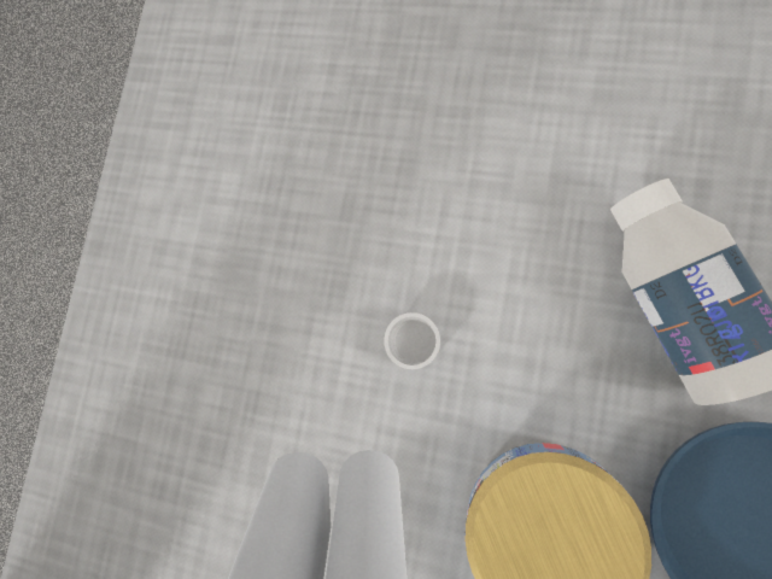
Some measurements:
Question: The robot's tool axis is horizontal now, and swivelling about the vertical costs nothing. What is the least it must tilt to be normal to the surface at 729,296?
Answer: About 86°

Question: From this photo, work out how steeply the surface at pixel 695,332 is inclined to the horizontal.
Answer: About 41°

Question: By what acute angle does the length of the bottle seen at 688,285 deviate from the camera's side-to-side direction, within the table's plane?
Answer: About 66°

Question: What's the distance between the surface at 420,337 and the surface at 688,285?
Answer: About 14 centimeters

